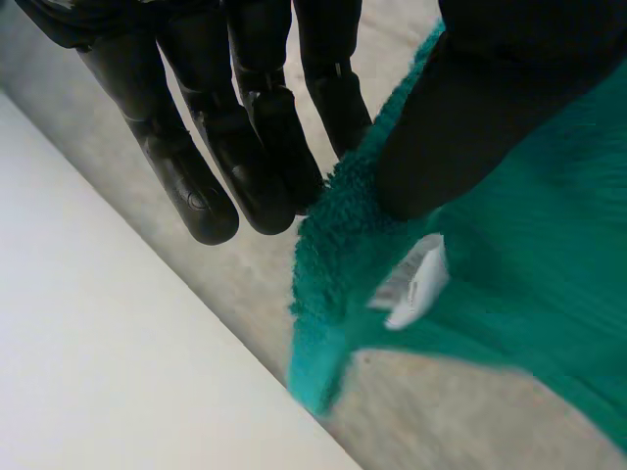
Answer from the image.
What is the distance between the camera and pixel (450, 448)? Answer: About 0.522 meters
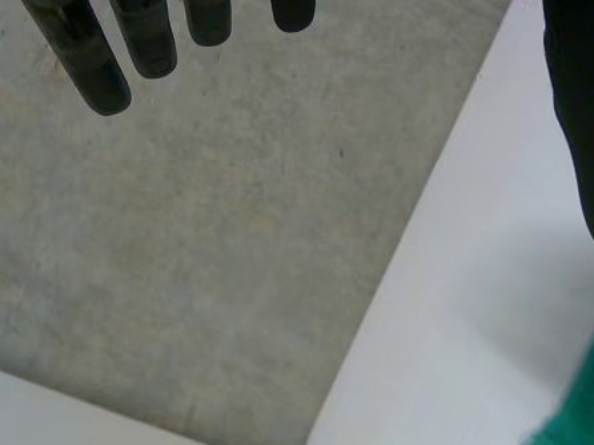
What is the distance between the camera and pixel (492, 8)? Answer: About 0.561 meters
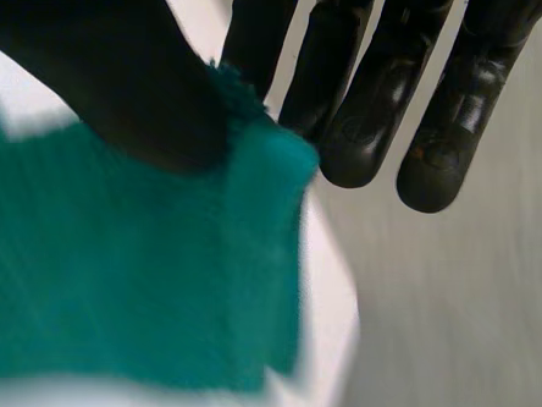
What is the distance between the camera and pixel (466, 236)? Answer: About 0.625 meters
